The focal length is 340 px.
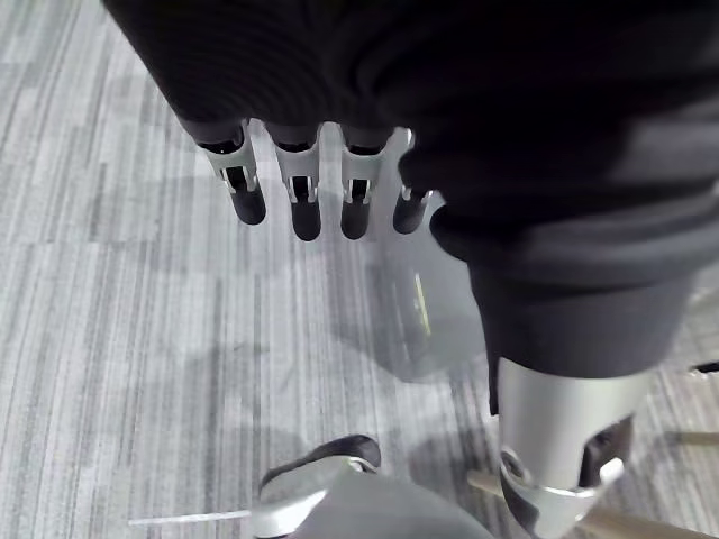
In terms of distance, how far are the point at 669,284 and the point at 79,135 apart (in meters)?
0.972

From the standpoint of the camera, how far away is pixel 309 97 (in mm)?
70

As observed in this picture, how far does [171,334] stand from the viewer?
586 millimetres

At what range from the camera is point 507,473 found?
13.2 cm

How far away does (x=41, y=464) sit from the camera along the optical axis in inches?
19.54

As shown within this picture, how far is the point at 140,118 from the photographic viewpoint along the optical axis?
2.417 feet

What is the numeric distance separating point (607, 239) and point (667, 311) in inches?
1.11

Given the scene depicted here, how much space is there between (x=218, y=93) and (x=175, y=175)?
29.38 inches

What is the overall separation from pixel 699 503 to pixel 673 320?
76.3 cm

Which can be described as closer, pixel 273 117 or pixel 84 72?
pixel 273 117

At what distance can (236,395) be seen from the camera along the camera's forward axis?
56.1 cm

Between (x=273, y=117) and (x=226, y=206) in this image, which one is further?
(x=226, y=206)

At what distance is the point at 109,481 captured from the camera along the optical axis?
500mm

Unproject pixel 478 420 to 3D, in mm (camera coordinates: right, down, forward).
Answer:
(190, 242, 588)

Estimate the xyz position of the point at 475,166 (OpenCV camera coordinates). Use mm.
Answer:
(20, -22, 64)

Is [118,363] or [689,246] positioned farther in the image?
[118,363]

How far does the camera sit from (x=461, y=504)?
538 mm

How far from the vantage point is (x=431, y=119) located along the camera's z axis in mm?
61

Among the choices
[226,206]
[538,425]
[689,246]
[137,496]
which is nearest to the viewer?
[689,246]

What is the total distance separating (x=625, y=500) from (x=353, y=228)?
2.231ft

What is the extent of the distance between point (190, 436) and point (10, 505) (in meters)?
0.256

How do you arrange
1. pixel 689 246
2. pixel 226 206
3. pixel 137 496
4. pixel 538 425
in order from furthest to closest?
pixel 226 206 > pixel 137 496 > pixel 538 425 > pixel 689 246

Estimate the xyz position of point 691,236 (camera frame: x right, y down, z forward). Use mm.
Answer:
(61, -9, 64)
